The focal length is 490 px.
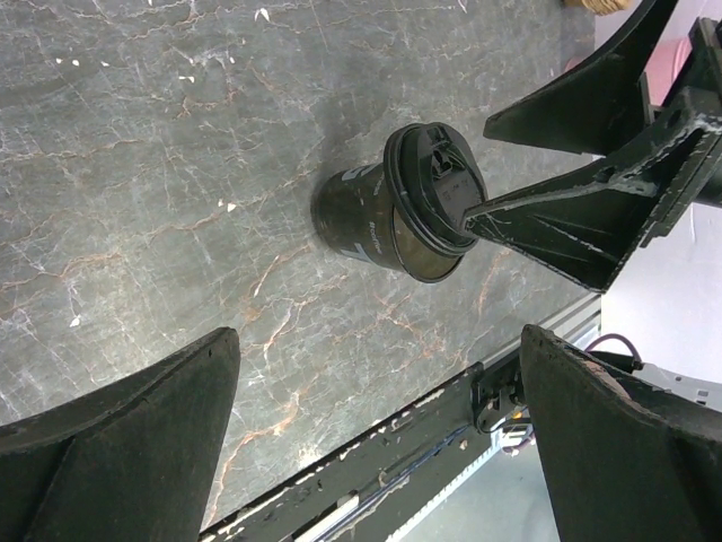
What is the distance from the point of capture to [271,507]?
1.200 feet

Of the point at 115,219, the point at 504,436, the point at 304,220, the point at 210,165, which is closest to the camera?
the point at 115,219

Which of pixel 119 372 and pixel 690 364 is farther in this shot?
pixel 690 364

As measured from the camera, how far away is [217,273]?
317mm

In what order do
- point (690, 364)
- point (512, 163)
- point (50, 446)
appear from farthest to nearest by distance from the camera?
point (690, 364), point (512, 163), point (50, 446)

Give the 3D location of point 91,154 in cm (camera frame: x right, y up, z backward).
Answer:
(-14.0, 6.1, -26.0)

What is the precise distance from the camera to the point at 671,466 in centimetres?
6.7

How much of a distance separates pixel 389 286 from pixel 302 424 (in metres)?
0.138

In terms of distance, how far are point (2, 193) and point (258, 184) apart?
0.141 meters

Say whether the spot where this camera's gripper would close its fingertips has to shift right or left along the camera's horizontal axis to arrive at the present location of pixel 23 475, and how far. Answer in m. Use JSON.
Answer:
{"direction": "left", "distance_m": 0.046}

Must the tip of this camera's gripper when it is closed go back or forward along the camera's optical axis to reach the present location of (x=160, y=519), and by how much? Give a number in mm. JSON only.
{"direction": "back", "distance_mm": 52}

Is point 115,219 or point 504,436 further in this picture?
point 504,436

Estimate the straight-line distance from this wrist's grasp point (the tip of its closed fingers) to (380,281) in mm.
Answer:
278

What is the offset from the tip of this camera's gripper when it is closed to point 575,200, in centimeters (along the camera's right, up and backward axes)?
(9.4, 5.2, -7.2)

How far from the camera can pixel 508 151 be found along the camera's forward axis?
0.559 m

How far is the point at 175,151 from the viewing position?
0.954ft

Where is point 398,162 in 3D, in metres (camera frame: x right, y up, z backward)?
(0.023, 0.065, -0.290)

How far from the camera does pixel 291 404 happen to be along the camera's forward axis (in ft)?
1.216

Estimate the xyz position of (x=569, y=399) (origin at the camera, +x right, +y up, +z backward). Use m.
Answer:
(0.046, -0.028, -0.105)

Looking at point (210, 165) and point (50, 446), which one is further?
point (210, 165)

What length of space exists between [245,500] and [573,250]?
0.279m

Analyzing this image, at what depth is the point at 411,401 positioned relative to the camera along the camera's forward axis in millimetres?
474

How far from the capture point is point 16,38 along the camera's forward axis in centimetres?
23.4

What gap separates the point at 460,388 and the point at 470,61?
346 mm

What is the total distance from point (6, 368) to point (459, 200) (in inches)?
10.28

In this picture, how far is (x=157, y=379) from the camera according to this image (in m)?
0.100

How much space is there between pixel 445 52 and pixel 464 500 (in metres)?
0.486
